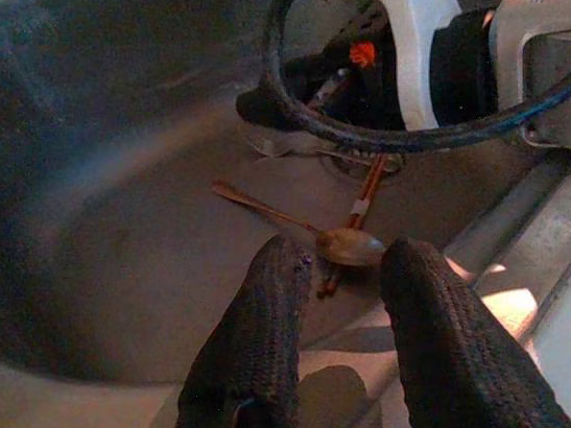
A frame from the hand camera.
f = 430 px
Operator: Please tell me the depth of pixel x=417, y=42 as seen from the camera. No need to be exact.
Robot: approx. 149 mm
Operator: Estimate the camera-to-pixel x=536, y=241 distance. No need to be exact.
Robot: approx. 131 mm
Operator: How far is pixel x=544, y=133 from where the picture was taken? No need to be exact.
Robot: approx. 154 mm
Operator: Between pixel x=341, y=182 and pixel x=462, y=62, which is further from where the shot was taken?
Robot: pixel x=341, y=182
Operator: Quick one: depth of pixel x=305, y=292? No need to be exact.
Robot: approx. 89 mm
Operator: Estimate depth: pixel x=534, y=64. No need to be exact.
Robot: approx. 141 mm
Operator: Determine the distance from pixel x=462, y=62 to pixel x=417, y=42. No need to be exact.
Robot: approx. 19 mm
